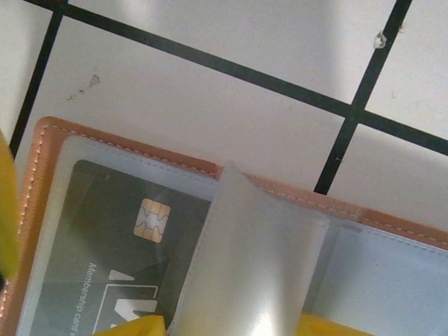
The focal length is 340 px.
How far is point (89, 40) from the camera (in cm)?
10.8
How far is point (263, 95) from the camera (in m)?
0.10
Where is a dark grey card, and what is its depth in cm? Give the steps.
Location: (129, 229)
Edge pixels: (49, 256), (179, 293)
Apparent size = sqrt((179 - 49)**2 + (293 - 256)**2) = 135 px
Real size ~ 4.6 cm
Distance = focal length * real size / apparent size = 340 * 4.6 / 135 = 11.6 cm
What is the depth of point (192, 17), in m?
0.10
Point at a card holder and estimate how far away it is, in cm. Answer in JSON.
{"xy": [345, 290], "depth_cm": 9.9}
